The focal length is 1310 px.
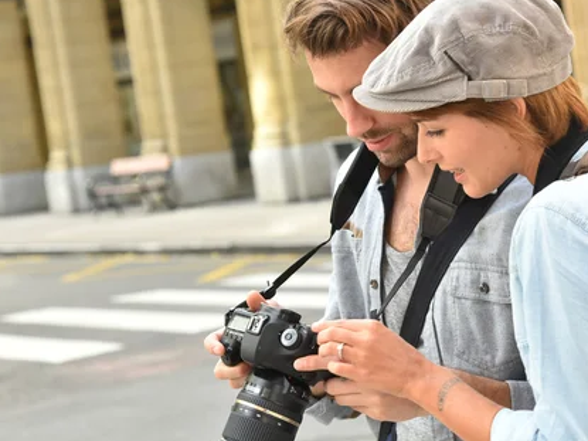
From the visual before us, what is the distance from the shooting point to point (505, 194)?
7.44ft

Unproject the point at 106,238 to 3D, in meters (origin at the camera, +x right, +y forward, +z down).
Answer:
(-2.75, 19.38, 0.27)

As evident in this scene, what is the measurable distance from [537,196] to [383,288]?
0.77 m

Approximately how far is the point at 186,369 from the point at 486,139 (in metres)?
7.08

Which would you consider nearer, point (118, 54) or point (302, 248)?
point (302, 248)

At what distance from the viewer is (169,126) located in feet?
79.5

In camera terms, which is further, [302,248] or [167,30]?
[167,30]

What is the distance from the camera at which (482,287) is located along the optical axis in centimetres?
228

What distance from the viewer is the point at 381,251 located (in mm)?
2501

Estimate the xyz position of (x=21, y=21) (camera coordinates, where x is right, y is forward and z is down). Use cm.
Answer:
(-714, 3464, -521)

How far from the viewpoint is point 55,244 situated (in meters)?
19.8

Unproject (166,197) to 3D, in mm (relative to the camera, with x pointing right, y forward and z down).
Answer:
(-2335, 24096, -415)

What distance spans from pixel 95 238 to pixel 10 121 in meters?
11.9

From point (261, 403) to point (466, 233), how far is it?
501 mm

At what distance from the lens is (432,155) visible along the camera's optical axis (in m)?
1.94

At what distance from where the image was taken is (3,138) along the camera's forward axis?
3064 centimetres

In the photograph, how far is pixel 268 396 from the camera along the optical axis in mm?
2433

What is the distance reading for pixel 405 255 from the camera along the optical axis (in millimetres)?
2449

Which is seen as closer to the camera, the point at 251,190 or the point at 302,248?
the point at 302,248

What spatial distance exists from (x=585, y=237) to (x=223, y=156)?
22.9 meters

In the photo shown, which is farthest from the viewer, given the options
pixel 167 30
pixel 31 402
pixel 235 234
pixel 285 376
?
pixel 167 30

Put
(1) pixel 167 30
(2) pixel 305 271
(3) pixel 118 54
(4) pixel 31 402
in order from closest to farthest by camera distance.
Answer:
(4) pixel 31 402 → (2) pixel 305 271 → (1) pixel 167 30 → (3) pixel 118 54

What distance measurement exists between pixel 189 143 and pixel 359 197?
2159cm
